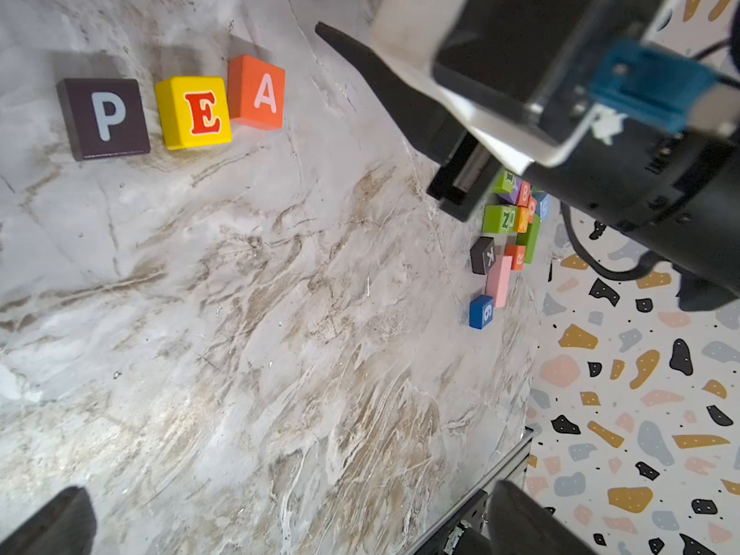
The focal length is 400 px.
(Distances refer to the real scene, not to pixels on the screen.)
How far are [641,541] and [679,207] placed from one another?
2.519 ft

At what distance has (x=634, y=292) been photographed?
70.8cm

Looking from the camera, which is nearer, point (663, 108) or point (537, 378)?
point (663, 108)

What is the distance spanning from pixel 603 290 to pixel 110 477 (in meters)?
0.738

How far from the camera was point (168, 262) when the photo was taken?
19.4cm

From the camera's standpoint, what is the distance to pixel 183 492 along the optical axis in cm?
22.4

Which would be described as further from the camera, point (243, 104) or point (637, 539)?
point (637, 539)

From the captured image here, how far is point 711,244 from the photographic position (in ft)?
0.540

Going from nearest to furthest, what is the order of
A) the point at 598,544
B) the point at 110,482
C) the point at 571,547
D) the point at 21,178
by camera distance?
the point at 571,547
the point at 21,178
the point at 110,482
the point at 598,544

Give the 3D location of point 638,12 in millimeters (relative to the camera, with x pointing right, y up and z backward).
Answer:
(47, 45, -84)

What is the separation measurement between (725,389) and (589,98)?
74.7 cm

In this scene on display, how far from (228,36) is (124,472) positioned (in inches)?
8.89

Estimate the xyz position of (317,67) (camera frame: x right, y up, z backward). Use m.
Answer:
(-0.036, 0.126, -0.253)

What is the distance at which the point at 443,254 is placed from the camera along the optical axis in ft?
1.407

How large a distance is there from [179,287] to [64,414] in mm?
78

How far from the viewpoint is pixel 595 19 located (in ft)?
0.249

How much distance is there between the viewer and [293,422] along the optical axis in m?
0.292

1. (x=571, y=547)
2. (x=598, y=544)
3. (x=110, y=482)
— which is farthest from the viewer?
(x=598, y=544)

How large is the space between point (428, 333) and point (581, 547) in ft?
1.151

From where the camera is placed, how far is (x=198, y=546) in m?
0.239

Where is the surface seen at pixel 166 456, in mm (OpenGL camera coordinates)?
(-118, -97, -211)

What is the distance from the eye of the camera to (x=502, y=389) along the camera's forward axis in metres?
0.637

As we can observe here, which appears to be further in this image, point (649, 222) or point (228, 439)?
point (228, 439)
